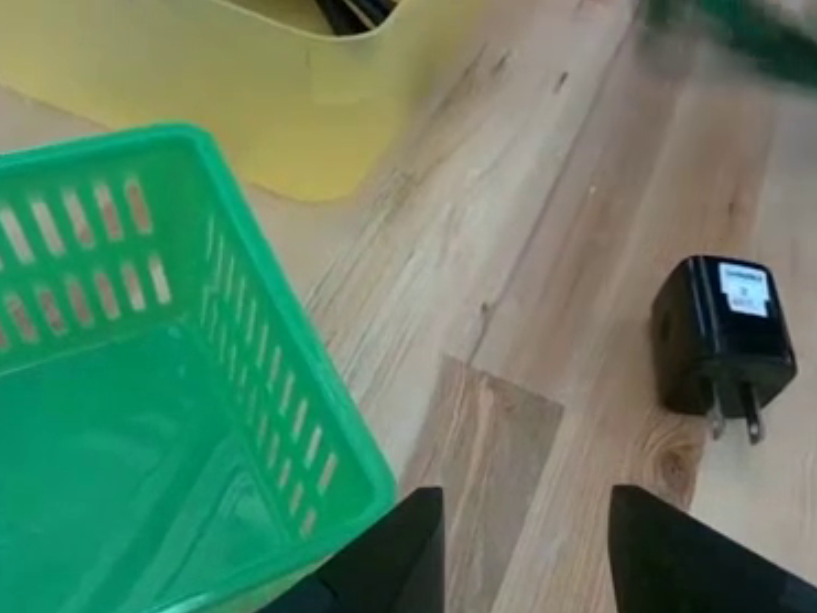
Operator: Measure the width of the small black plug block from the image.
Robot: 1.6 in
Operator: From this vantage point, how far off is the green basket?
Robot: 7.1 in
Operator: what's the real distance the small black plug block at x=721, y=345 to the green basket at x=71, y=455
Robot: 6.9 in
Operator: For this image, determine the depth of the small black plug block.
Robot: 7.8 in
